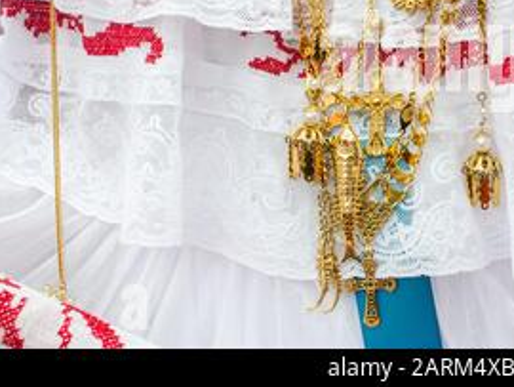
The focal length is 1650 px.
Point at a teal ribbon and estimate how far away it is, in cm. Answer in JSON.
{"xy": [404, 317], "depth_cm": 106.0}
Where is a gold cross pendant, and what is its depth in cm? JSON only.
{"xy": [370, 296], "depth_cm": 103.4}
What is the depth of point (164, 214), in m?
1.00
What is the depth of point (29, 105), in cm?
105.5
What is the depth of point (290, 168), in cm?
100.9
